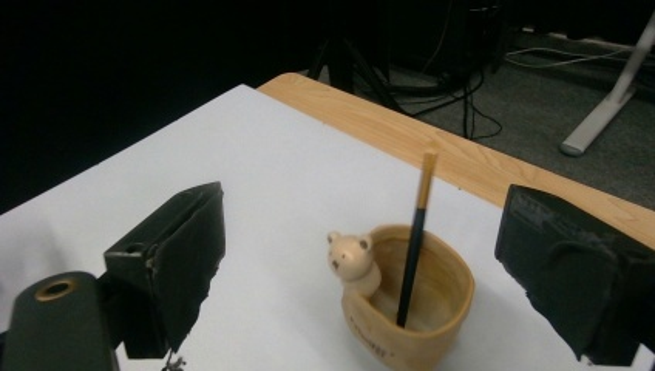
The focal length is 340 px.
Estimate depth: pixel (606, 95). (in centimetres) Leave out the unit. 138.1
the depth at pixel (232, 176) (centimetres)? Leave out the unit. 40.4
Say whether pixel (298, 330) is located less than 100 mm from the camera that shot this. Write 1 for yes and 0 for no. 0
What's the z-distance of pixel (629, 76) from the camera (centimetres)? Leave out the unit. 123.1
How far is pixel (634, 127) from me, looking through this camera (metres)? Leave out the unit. 1.232
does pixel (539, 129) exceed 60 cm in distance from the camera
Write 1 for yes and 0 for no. 1
